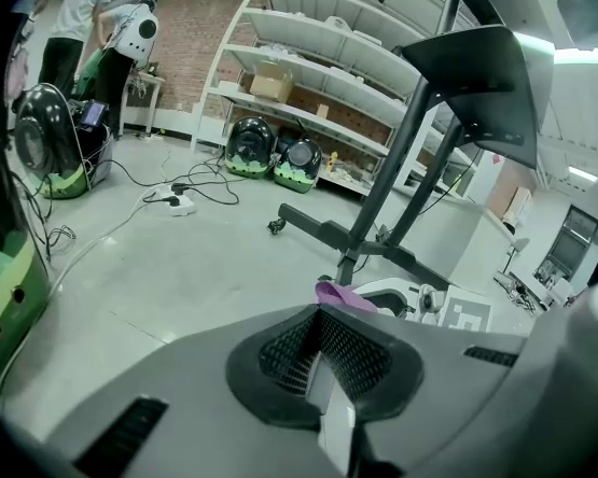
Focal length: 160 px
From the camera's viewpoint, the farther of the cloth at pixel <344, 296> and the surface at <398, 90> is the surface at <398, 90>.
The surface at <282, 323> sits 86 millimetres from the camera.
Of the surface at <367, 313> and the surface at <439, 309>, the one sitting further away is the surface at <439, 309>.
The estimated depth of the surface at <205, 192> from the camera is 714 millimetres.
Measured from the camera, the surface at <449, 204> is 547 millimetres away.
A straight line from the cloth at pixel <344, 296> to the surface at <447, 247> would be 653 millimetres long.
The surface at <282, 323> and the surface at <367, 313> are 53 millimetres apart.
